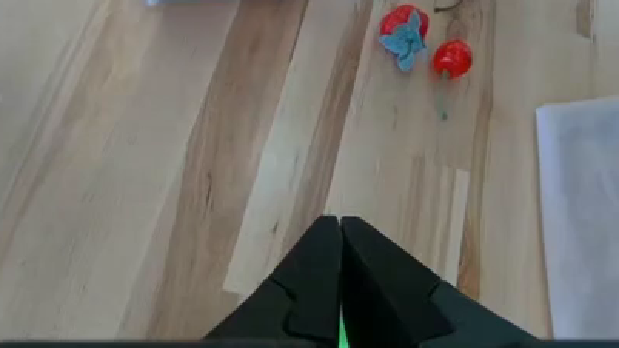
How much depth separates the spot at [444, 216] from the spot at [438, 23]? Approximately 48 millimetres
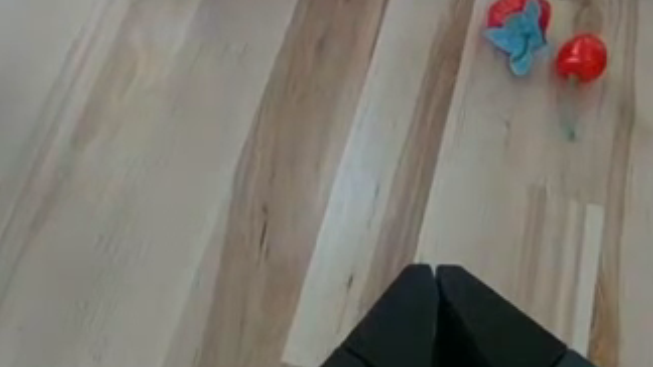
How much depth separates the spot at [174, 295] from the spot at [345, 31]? Approximately 55 millimetres
